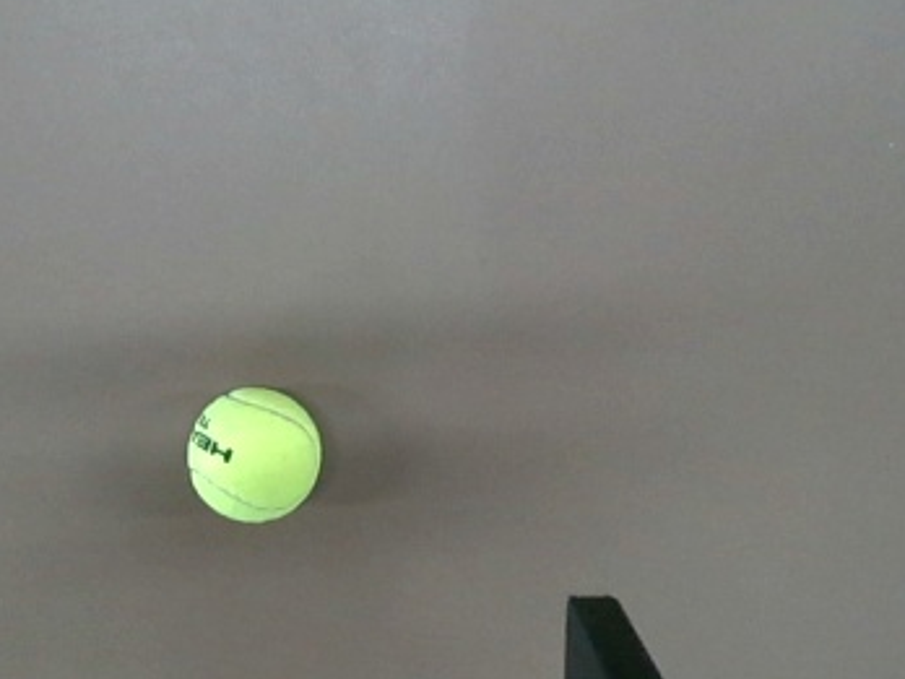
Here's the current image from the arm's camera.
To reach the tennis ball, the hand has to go left.
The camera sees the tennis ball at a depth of 48 centimeters.
